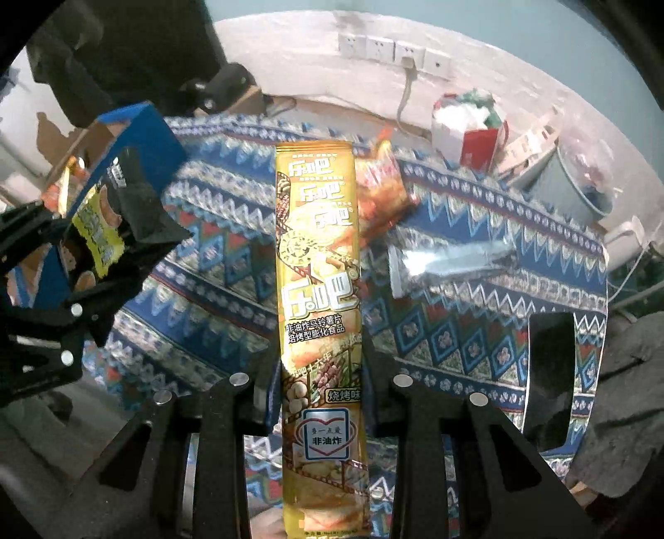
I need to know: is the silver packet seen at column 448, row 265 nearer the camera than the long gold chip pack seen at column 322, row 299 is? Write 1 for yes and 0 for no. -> 0
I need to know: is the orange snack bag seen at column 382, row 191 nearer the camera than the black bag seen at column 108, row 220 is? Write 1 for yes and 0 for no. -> 0
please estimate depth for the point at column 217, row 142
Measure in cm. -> I'd say 29.4 centimetres.
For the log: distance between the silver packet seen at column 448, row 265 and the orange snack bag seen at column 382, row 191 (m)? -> About 0.092 metres.
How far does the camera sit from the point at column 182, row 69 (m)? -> Its depth is about 0.597 metres.
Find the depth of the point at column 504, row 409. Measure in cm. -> About 17.7 centimetres.
